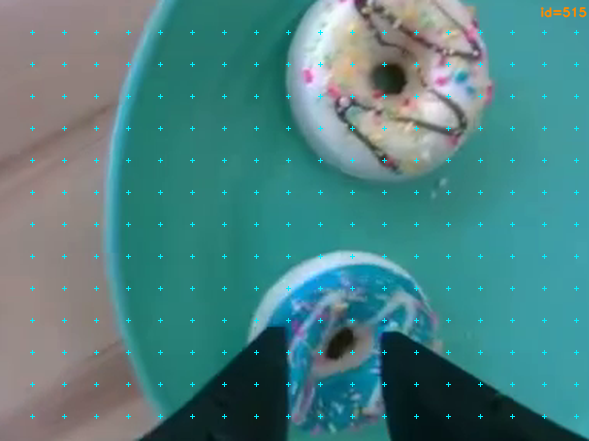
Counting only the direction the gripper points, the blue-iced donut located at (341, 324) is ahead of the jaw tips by 0.3 in.
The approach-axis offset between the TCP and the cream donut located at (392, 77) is 1.0 in.
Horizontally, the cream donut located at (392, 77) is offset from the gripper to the right.
